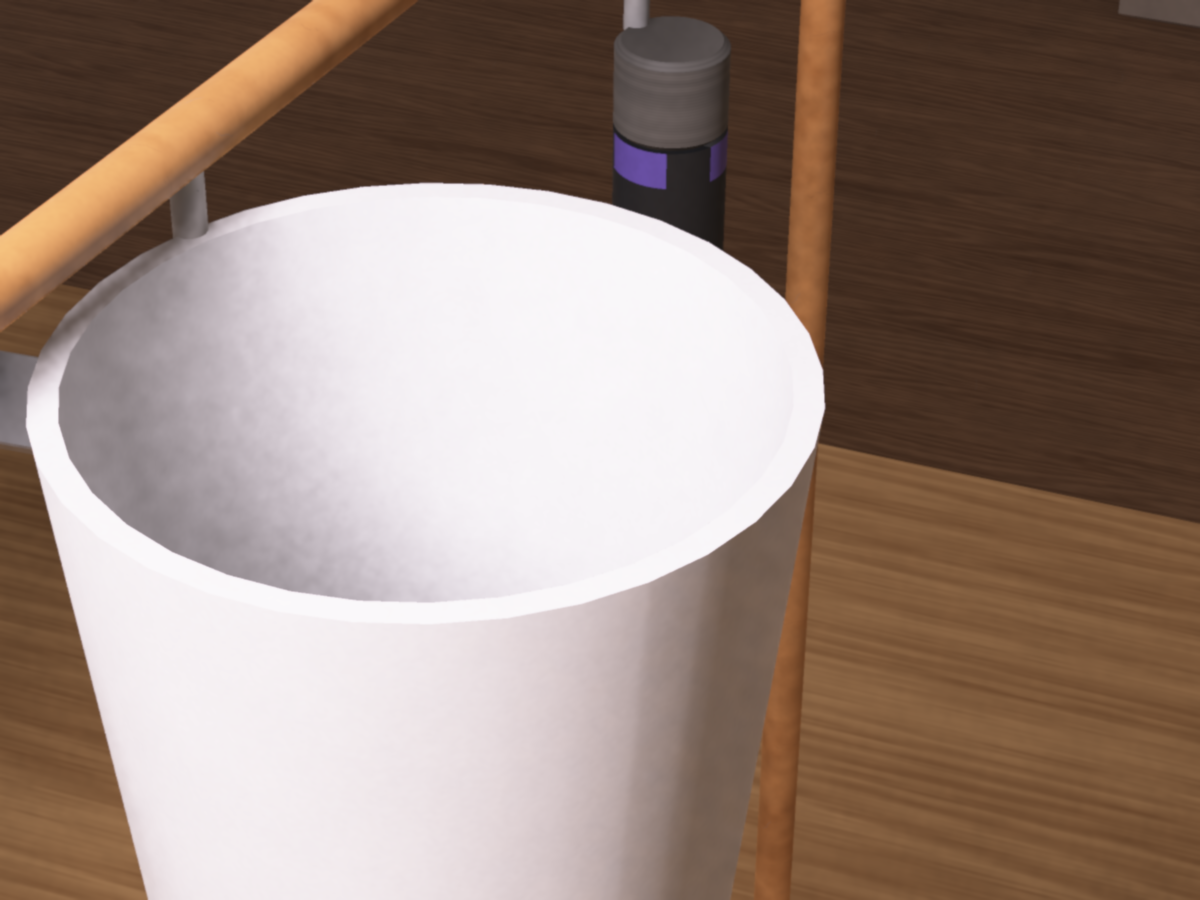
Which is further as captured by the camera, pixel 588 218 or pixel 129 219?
pixel 588 218

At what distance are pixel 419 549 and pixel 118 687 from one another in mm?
64

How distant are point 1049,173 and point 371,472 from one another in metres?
2.435

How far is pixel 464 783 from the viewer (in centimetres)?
26.7

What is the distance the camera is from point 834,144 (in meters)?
0.484

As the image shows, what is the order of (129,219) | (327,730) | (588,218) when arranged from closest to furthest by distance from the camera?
(327,730)
(129,219)
(588,218)

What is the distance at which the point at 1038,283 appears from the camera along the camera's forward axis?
254.6 centimetres

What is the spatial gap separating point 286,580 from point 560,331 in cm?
4.4

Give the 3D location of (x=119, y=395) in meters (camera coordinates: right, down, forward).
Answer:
(-0.050, -0.006, 0.301)

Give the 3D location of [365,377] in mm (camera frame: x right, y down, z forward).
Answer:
(-26, -8, 324)

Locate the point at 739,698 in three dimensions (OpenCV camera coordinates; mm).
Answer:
(14, 24, 284)

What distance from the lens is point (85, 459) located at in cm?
29.2

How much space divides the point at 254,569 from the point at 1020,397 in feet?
6.907

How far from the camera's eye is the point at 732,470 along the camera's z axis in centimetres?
30.8

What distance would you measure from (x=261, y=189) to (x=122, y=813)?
70.86 inches

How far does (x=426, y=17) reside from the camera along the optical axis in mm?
2968

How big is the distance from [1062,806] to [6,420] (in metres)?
0.379

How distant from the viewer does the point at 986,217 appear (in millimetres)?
2641

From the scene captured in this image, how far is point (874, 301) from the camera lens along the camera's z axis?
8.264 ft

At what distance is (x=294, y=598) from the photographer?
0.256 meters

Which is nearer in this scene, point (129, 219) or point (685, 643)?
point (685, 643)

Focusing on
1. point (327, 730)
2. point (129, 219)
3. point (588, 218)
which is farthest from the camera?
point (588, 218)
